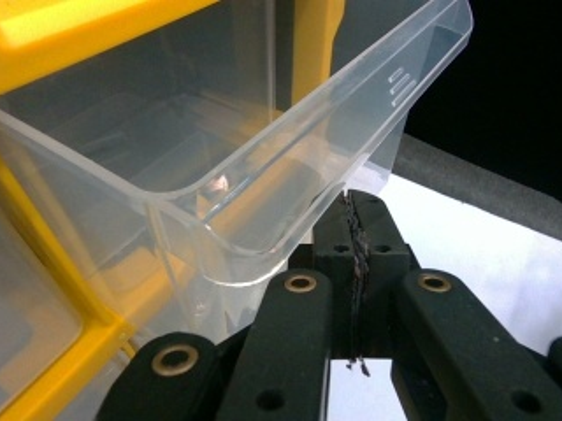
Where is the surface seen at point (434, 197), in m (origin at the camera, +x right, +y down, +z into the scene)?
(0.194, -0.017, 0.468)

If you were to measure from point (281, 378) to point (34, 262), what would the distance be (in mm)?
76

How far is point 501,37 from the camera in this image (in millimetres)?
1017

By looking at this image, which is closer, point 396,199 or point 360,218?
point 360,218

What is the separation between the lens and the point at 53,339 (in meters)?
0.11

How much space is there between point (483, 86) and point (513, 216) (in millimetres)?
450

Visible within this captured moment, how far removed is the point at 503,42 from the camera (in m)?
1.02

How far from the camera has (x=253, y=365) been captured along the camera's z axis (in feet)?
0.18

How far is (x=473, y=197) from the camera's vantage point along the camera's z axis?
1300 mm

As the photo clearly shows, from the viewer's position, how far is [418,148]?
1.45m

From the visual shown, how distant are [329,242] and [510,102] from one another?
1275mm

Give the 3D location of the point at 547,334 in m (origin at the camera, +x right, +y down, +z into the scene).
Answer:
(0.257, 0.120, 0.347)

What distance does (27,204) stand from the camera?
0.283 ft

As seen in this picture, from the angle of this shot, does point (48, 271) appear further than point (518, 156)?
No

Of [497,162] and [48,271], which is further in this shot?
[497,162]

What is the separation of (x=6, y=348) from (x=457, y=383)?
0.11 metres

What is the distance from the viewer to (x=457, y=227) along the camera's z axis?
435mm

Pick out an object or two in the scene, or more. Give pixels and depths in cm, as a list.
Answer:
- yellow organiser cabinet (23, 27): 6.5 cm
